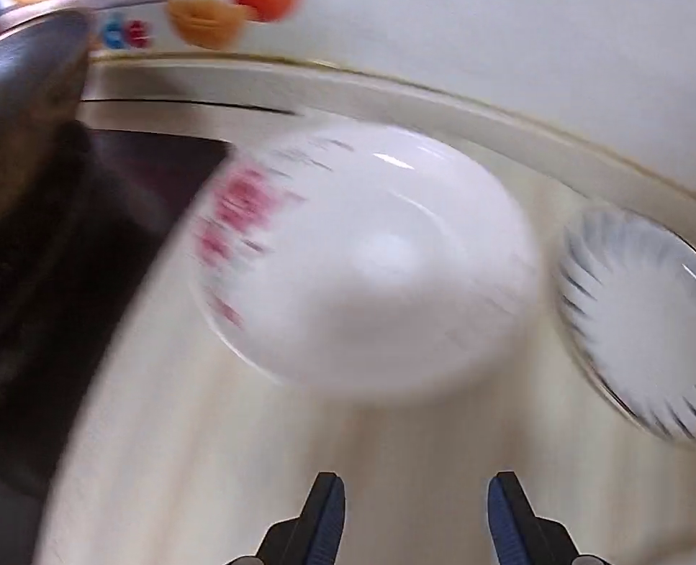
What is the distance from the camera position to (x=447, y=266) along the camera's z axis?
11.68 inches

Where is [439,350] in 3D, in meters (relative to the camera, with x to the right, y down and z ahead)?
(0.055, 0.041, 0.261)

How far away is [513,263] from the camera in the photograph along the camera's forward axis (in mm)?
281

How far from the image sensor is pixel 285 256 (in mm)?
295

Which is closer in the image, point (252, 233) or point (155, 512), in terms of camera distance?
point (155, 512)

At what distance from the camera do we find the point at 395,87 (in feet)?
1.148

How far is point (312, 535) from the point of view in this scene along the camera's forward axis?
0.082 meters

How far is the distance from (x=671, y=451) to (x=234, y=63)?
479 mm

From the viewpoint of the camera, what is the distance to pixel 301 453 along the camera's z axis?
225 millimetres

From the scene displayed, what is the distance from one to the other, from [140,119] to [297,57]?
0.161 m

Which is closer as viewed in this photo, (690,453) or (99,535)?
(99,535)

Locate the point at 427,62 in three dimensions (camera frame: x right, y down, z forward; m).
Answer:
(0.058, -0.185, 0.329)

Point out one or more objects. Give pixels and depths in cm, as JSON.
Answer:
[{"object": "striped countertop", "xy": [237, 453], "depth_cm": 22.4}]

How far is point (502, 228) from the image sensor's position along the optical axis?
0.295 m

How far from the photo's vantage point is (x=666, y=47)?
0.752ft

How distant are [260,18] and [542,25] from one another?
22.7 cm

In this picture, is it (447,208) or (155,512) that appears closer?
(155,512)

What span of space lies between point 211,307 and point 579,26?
12.48 inches
